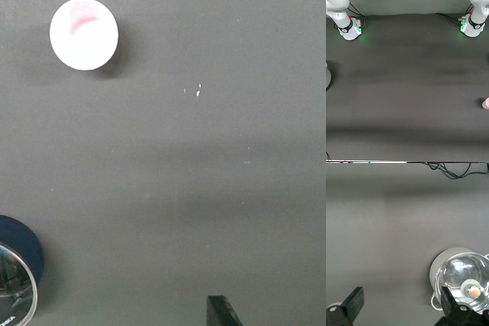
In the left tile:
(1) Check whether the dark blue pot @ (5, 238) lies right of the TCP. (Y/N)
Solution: N
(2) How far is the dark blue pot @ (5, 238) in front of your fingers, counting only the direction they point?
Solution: 350 mm in the pointing direction.
